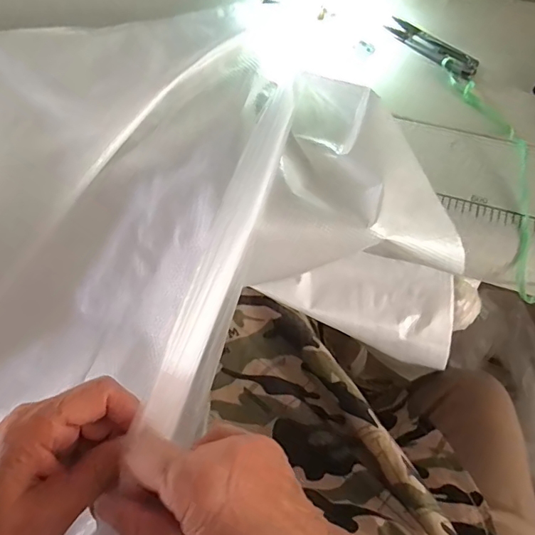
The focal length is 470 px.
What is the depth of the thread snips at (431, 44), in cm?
41.2
